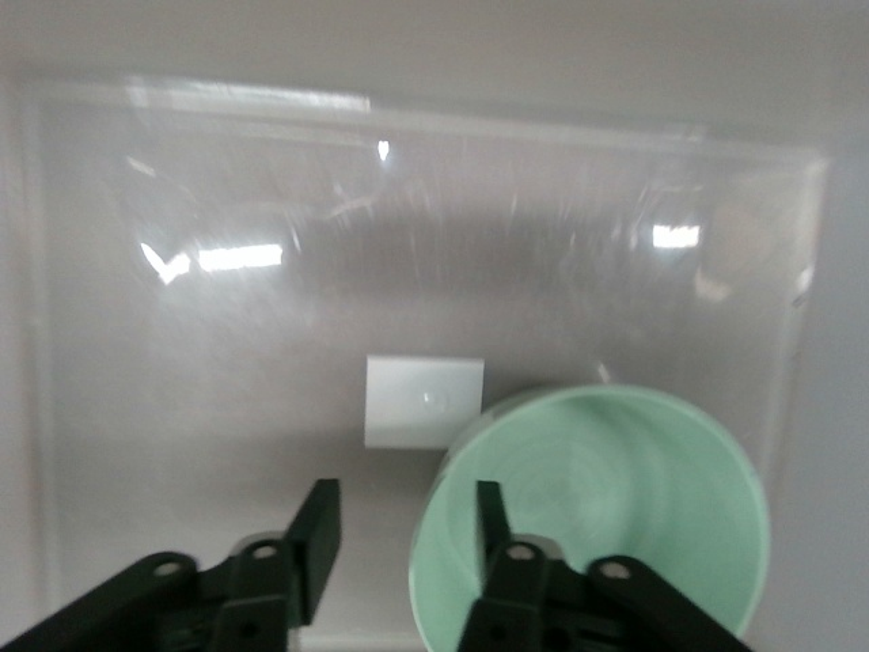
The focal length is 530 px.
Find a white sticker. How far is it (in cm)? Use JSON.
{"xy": [422, 402], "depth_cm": 21.0}
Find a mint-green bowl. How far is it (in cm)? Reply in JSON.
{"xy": [610, 503], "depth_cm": 22.4}
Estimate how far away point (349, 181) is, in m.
0.195
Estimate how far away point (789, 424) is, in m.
0.223
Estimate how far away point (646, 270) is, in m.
0.212
